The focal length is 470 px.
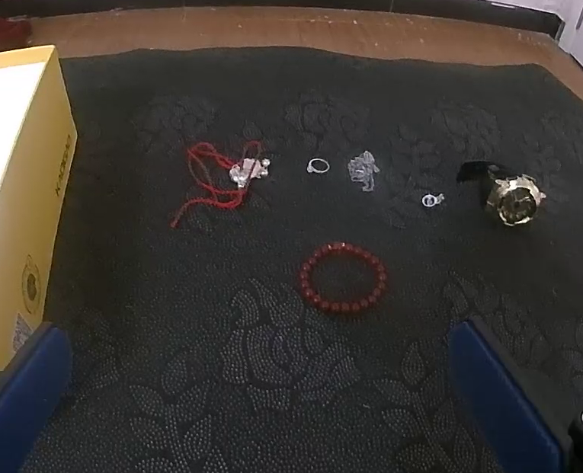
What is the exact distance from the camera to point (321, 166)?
1.438ft

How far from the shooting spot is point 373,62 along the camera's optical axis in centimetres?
56.7

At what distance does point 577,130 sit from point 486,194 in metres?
0.254

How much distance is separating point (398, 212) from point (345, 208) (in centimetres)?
4.8

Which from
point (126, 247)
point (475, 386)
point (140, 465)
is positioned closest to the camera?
point (475, 386)

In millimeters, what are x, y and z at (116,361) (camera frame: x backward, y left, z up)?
(-302, 119, -89)

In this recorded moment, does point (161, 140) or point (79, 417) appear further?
point (161, 140)

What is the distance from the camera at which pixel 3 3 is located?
140.0 centimetres

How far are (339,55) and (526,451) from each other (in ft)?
1.865

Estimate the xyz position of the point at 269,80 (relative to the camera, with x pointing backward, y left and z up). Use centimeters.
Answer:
(-52.0, 2.4, 18.0)

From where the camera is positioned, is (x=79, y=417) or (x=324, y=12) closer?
(x=79, y=417)

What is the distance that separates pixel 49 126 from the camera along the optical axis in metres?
0.341

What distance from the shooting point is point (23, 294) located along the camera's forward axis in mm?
272

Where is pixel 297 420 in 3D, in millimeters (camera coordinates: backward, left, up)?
(-291, -5, -121)

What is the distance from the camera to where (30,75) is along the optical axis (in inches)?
14.02

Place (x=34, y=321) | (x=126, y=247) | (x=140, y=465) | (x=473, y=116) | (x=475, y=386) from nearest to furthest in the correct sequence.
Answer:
(x=475, y=386)
(x=140, y=465)
(x=34, y=321)
(x=126, y=247)
(x=473, y=116)

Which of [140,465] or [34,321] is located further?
[34,321]

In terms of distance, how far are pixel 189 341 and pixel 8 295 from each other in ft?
0.420

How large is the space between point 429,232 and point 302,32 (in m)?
1.298

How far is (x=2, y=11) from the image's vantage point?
1422 millimetres

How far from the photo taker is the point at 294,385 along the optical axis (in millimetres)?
306

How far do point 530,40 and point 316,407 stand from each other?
194.7 cm

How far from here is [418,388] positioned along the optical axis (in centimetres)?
31.1
